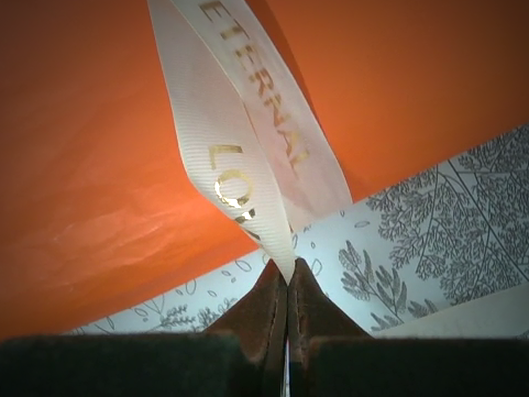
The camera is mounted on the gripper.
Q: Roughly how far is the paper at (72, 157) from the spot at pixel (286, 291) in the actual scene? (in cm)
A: approximately 12.0 cm
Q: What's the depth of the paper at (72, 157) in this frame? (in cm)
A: approximately 18.4 cm
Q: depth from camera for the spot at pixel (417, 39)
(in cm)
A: approximately 17.6 cm
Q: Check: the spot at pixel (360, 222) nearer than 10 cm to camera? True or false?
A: false
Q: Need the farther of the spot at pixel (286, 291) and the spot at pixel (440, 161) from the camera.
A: the spot at pixel (440, 161)
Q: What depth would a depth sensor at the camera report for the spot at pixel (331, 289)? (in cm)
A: approximately 21.9 cm
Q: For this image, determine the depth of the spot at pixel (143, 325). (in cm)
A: approximately 22.1 cm
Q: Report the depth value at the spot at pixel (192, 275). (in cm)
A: approximately 21.3 cm
